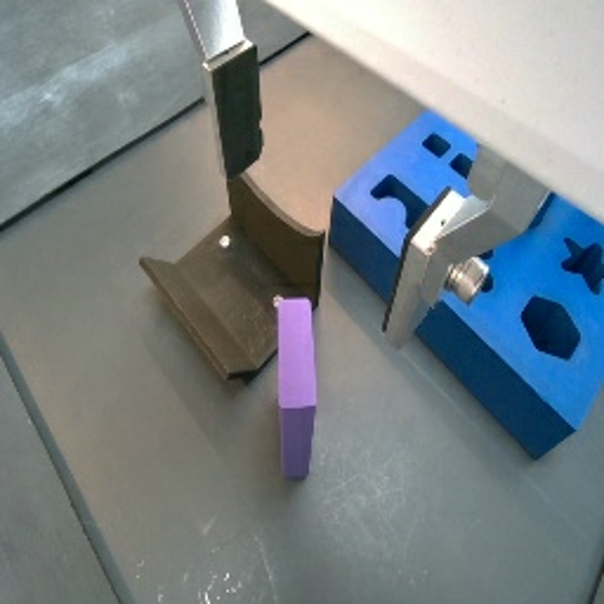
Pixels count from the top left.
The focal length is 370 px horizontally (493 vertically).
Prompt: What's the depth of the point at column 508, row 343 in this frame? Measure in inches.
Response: I'd say 10.7 inches.

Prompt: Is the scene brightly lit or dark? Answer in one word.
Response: Bright

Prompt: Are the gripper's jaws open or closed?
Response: They are open.

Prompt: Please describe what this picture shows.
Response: A robot gripper is above a grey surface holding a purple block, a dark curved fixture and a blue block with shaped holes.

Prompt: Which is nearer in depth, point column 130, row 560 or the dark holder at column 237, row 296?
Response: Pretty sure it's point column 130, row 560.

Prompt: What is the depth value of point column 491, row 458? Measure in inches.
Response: Looks like 11.2 inches.

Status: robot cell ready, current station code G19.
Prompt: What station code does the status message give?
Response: The station code is G19.

